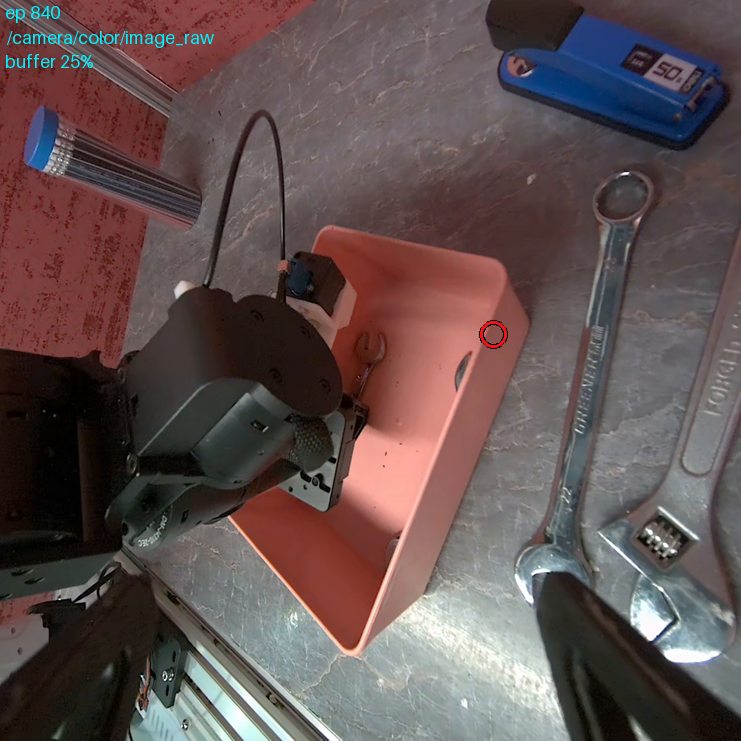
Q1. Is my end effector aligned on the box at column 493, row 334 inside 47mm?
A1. no

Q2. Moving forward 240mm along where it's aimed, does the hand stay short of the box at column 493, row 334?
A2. no

